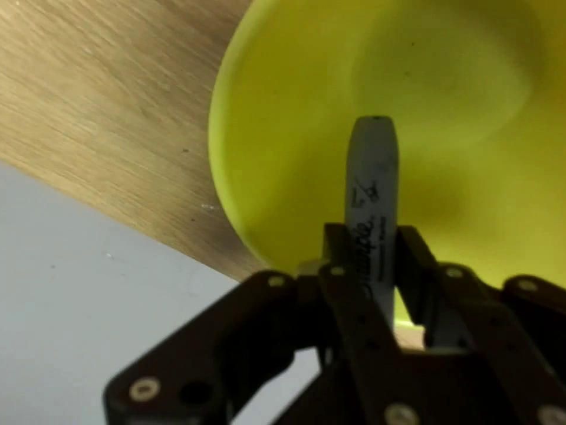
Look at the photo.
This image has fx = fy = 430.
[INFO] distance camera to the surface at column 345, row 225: 6.3 inches
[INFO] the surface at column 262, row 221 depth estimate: 6.7 inches
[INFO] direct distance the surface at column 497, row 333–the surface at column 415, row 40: 5.1 inches
